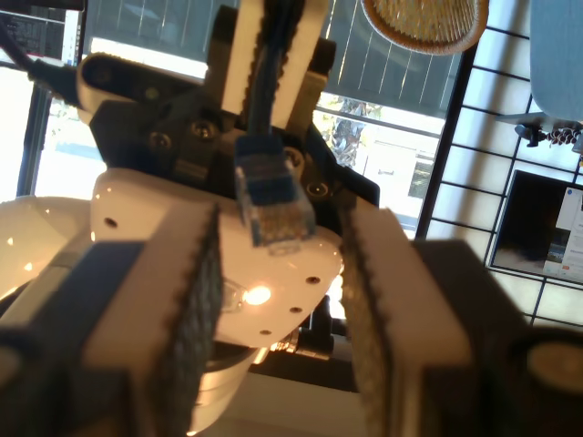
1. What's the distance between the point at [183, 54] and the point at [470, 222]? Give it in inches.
It comes to 56.3 inches.
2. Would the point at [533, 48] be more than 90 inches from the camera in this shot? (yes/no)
No
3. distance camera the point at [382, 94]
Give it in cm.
The depth is 252.4 centimetres.
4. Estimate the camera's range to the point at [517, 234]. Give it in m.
Roughly 2.094 metres from the viewpoint.
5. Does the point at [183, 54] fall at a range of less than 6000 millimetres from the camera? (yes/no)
Yes
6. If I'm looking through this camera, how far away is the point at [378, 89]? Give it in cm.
The depth is 253.7 centimetres.
